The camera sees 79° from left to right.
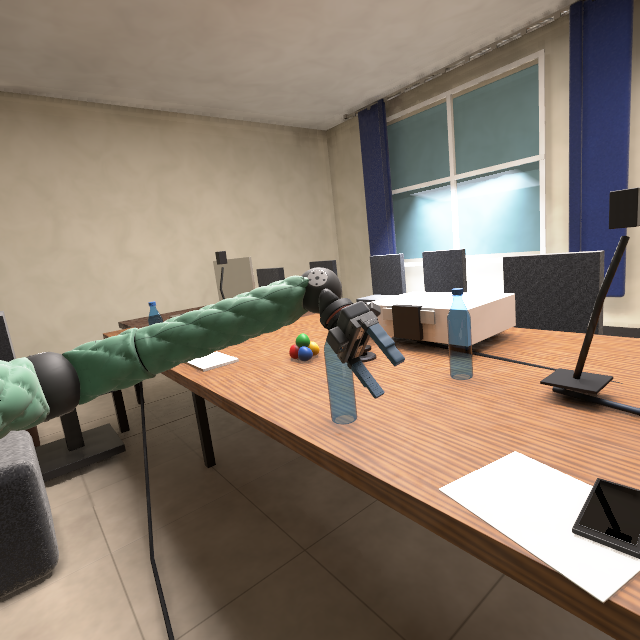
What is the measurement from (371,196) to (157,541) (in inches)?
189.14

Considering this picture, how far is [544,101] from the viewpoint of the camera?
3.68m

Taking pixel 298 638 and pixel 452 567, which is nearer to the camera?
pixel 298 638

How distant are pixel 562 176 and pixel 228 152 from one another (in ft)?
12.98

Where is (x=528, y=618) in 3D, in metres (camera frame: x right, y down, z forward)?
(0.639, 0.915, 1.193)

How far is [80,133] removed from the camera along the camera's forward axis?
416.9cm

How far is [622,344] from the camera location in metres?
1.31

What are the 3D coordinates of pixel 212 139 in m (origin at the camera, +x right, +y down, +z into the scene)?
(-1.401, -2.352, 5.070)

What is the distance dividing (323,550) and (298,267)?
485.0 cm

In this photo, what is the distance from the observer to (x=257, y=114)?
202.85 inches

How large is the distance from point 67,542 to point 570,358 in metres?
2.20

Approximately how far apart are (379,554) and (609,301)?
11.606 ft

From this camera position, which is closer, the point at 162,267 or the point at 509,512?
the point at 509,512

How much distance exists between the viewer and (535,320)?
7.220 ft

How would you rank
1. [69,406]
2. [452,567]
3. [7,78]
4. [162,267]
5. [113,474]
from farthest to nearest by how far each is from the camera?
[162,267]
[7,78]
[113,474]
[452,567]
[69,406]

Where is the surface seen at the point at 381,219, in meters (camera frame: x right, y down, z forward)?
(0.848, -1.386, 5.366)

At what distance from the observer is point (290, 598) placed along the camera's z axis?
135.5cm

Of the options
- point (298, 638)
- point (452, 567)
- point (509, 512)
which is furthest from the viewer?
point (452, 567)

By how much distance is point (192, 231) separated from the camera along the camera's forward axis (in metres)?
5.00

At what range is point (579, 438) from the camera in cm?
78.0

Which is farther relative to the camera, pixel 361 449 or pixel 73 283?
pixel 73 283

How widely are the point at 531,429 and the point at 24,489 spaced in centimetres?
176.4

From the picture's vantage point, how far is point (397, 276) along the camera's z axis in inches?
178.93
